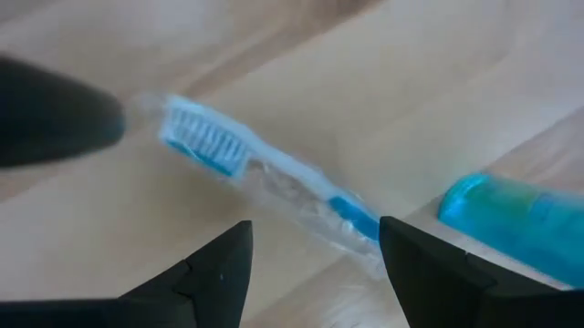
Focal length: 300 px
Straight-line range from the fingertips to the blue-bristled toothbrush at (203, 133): 0.052 meters.
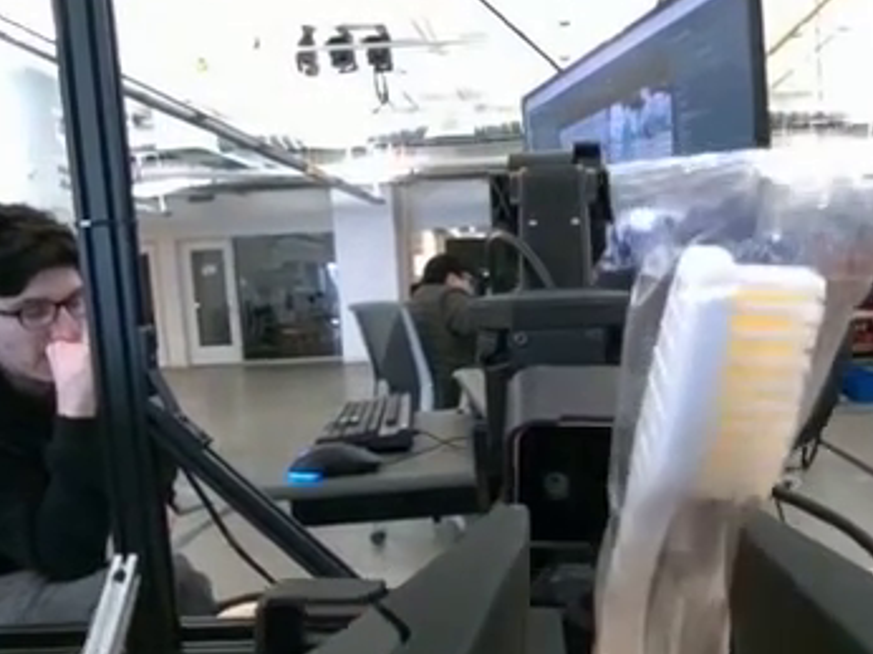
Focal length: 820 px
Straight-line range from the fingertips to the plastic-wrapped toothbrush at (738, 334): 0.032 meters.
